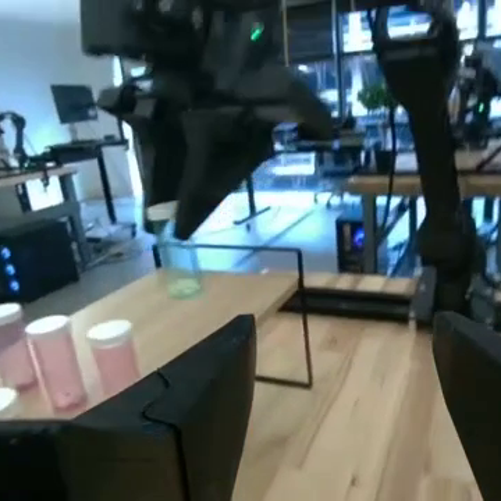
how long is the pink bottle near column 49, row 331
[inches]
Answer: 2.6in
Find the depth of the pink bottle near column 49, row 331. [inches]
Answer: 11.6in
